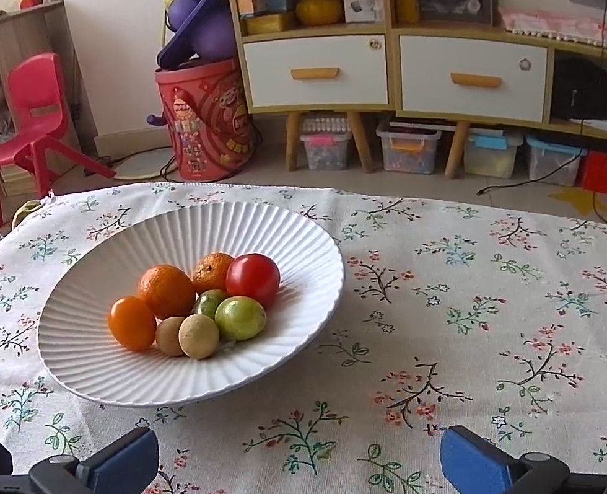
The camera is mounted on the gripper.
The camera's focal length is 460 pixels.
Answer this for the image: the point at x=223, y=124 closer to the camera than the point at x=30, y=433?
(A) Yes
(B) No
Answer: B
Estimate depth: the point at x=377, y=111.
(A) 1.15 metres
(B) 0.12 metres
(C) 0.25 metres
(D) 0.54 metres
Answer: A
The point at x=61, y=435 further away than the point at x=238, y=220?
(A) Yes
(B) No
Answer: B
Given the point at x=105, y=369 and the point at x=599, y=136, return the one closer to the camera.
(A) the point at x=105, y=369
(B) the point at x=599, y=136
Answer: A
